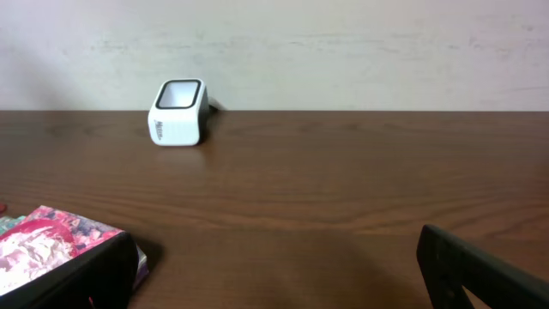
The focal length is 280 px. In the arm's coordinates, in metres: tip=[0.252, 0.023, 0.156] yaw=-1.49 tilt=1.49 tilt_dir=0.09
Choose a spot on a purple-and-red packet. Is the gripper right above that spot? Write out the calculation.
Purple-and-red packet: at (51, 249)
Going straight down, the gripper lands: below the picture
Offset right in the picture ~ -0.185 m
Offset up in the picture ~ 0.090 m
Picture right, in the arm's axes = (cos(yaw), sin(yaw)) = (cos(-1.49), sin(-1.49)) = (0.081, -0.997)
Picture up, in the arm's axes = (-sin(yaw), cos(yaw)) = (0.997, 0.081)
Move = offset right * picture right + offset up * picture up = -0.185 * (0.081, -0.997) + 0.090 * (0.997, 0.081) = (0.075, 0.192) m
New position = tip + move = (0.252, 0.023) + (0.075, 0.192) = (0.327, 0.215) m
Length of the move = sqrt(0.075**2 + 0.192**2) = 0.206 m
Lined up (within 0.02 m)? 0.206 >= 0.02, so no
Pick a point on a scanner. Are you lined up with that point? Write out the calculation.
Scanner: at (179, 112)
Going straight down, the gripper lands: below the picture
Offset right in the picture ~ -0.162 m
Offset up in the picture ~ 0.369 m
Picture right, in the arm's axes = (cos(yaw), sin(yaw)) = (cos(-1.49), sin(-1.49)) = (0.081, -0.997)
Picture up, in the arm's axes = (-sin(yaw), cos(yaw)) = (0.997, 0.081)
Move = offset right * picture right + offset up * picture up = -0.162 * (0.081, -0.997) + 0.369 * (0.997, 0.081) = (0.355, 0.191) m
New position = tip + move = (0.252, 0.023) + (0.355, 0.191) = (0.607, 0.214) m
Length of the move = sqrt(0.355**2 + 0.191**2) = 0.403 m
Lined up (within 0.02 m)? 0.403 >= 0.02, so no
